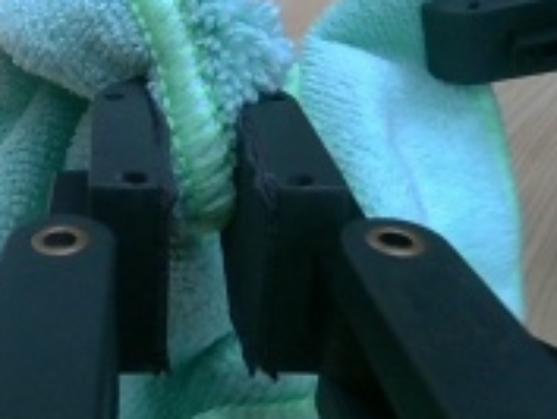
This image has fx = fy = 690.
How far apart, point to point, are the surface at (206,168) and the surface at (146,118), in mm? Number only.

11

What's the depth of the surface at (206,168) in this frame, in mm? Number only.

97

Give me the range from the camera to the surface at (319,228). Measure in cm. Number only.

8.3

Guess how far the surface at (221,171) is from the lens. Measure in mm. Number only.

98

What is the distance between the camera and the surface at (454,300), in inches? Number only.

2.8

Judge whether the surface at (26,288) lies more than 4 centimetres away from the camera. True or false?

True

